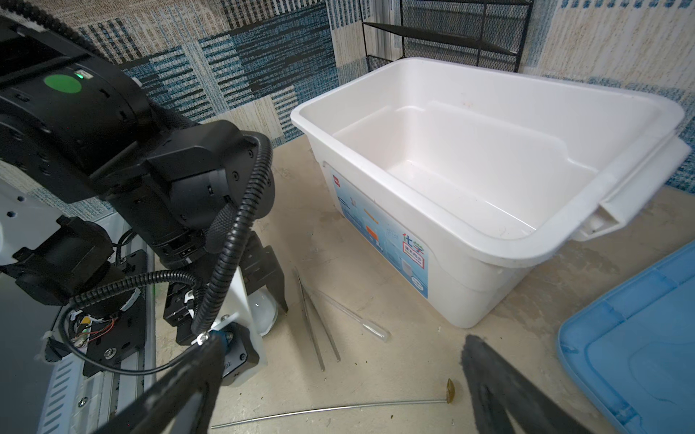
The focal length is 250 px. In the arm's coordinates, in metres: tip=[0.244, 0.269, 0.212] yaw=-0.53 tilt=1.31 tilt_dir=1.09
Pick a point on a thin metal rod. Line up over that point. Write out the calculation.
Thin metal rod: at (421, 401)
Where the gripper would land: below the picture
Offset right in the picture ≈ 0.045 m
Offset up in the picture ≈ 0.025 m
Picture right, in the arm's axes = (cos(yaw), sin(yaw)) = (cos(-0.53), sin(-0.53)) = (0.863, -0.506)
Picture up, in the arm's axes = (-sin(yaw), cos(yaw)) = (0.506, 0.863)
Move = offset right * picture right + offset up * picture up = 0.045 * (0.863, -0.506) + 0.025 * (0.506, 0.863) = (0.051, -0.001) m
New position = tip + move = (0.244, 0.269) + (0.051, -0.001) = (0.295, 0.268) m
Distance to move = sqrt(0.051^2 + (-0.001)^2) = 0.051 m
Lined up already (within 0.02 m)? 0.051 >= 0.02, so no
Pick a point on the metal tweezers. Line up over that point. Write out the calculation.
Metal tweezers: at (302, 291)
Where the gripper would land: below the picture
Offset right in the picture ≈ -0.088 m
Offset up in the picture ≈ 0.151 m
Picture right, in the arm's axes = (cos(yaw), sin(yaw)) = (cos(-0.53), sin(-0.53)) = (0.863, -0.506)
Picture up, in the arm's axes = (-sin(yaw), cos(yaw)) = (0.506, 0.863)
Move = offset right * picture right + offset up * picture up = -0.088 * (0.863, -0.506) + 0.151 * (0.506, 0.863) = (0.000, 0.175) m
New position = tip + move = (0.244, 0.269) + (0.000, 0.175) = (0.244, 0.444) m
Distance to move = sqrt(0.000^2 + 0.175^2) = 0.175 m
Lined up already (within 0.02 m)? 0.175 >= 0.02, so no
